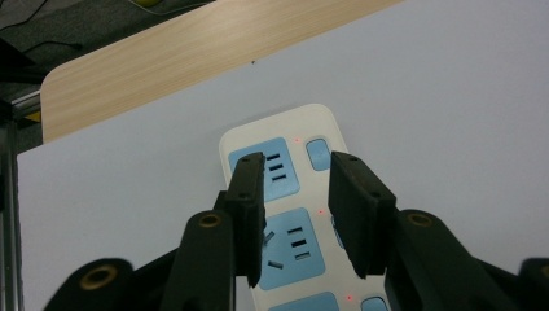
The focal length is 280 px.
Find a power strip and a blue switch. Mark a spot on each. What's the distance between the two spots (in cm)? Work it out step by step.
Power strip: pixel (310, 281), depth ≈ 13.8 cm
Blue switch: pixel (317, 147), depth ≈ 16.0 cm
Difference across the image ≈ 6.7 cm
Depth difference = 16.0 - 13.8 = 2.2 cm
Total distance = sqrt(difference across the image^2 + depth difference^2) = sqrt(6.7^2 + 2.2^2) = 7.1 cm
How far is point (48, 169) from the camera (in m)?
0.214
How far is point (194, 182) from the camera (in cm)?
19.4
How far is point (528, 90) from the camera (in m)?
0.183
